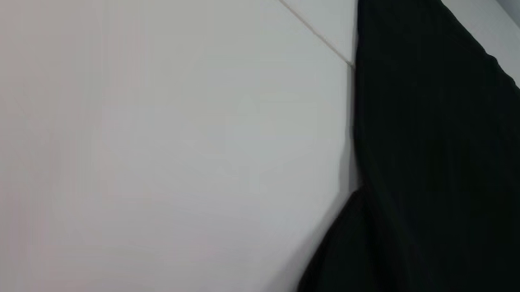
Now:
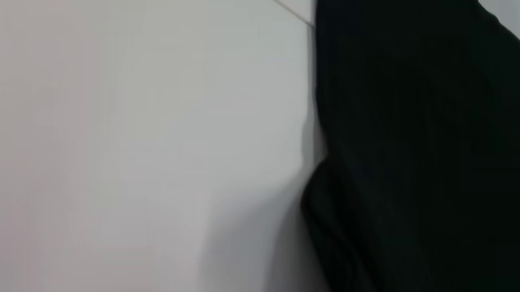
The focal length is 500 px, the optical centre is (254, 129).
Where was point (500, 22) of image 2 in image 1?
[516, 85]
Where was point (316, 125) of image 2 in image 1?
[352, 156]
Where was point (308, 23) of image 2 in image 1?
[348, 62]
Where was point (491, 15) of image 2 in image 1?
[508, 77]
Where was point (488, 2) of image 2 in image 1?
[506, 66]
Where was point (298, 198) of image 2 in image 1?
[334, 221]
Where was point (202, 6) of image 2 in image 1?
[259, 34]
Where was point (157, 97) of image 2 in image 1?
[219, 110]
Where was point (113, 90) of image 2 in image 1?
[183, 98]
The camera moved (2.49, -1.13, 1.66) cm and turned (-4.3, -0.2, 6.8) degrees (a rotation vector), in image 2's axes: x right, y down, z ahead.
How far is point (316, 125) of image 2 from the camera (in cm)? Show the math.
Same point in image 1: (352, 156)
Lens distortion: small
With the camera's turn undone = (352, 156) rotated by (4.3, 0.2, -6.8) degrees = (354, 107)
Parallax in x = 354 - 316 = 38 px
Pixels from centre = 354 - 254 = 100 px
Depth = (focal length · move right - pixels from centre · move ahead) / parallax = (500 · 2.49 - 100 · 1.66) / 38 = (1245 - 166) / 38 = 1079 / 38 = 28.4 cm
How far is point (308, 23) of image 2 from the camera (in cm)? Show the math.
Same point in image 1: (348, 62)
Lens distortion: small
With the camera's turn undone = (348, 62) rotated by (4.3, 0.2, -6.8) degrees = (340, 12)
Parallax in x = 340 - 308 = 32 px
Pixels from centre = 340 - 254 = 86 px
Depth = (focal length · move right - pixels from centre · move ahead) / parallax = (500 · 2.49 - 86 · 1.66) / 32 = (1245 - 142.76) / 32 = 1102.24 / 32 = 34.4 cm
